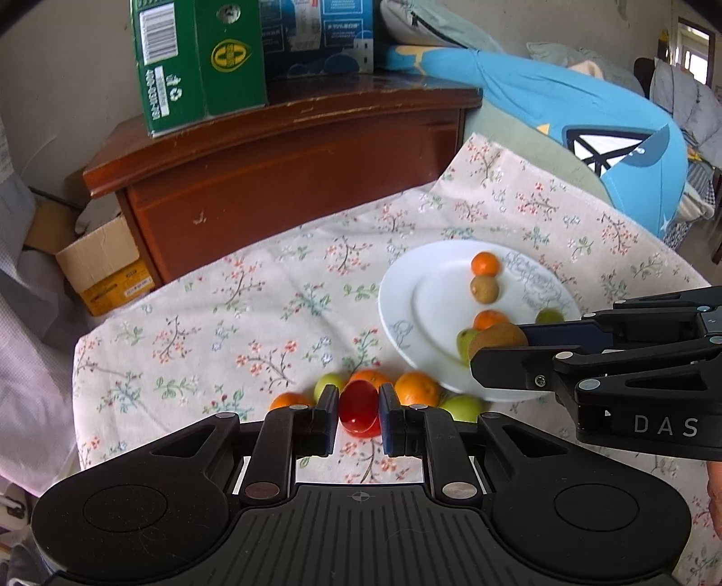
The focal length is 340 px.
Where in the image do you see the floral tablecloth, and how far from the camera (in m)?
(216, 333), 0.295 m

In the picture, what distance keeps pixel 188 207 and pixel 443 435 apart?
1.030ft

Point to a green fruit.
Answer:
[329, 385]

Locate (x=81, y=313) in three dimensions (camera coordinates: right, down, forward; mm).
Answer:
(-431, 2, 385)

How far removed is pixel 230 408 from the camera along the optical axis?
24.3cm

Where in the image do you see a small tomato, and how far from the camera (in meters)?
(358, 408), 0.143 meters

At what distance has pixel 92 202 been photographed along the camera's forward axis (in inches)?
17.63

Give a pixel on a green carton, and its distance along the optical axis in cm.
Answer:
(198, 59), 19.8 cm

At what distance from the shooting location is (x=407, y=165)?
419mm

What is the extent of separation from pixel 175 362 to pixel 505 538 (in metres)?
0.299

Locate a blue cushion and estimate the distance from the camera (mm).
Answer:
(586,121), 277 mm

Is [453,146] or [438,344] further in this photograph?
[453,146]

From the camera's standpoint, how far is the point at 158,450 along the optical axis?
0.228 ft

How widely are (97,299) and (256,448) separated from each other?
19.23 inches

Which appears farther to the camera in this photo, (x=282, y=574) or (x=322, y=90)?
(x=322, y=90)

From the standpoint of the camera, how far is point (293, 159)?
0.325m

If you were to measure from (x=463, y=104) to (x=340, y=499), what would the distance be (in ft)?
1.543

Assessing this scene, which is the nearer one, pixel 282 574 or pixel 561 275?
pixel 282 574

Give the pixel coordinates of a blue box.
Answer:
(320, 35)

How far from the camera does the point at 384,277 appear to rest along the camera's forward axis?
320 millimetres

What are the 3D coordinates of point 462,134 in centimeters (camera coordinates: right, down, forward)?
(14.9, -26.4, 43.7)

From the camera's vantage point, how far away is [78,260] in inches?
13.14

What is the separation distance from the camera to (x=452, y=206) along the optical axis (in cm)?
43.2
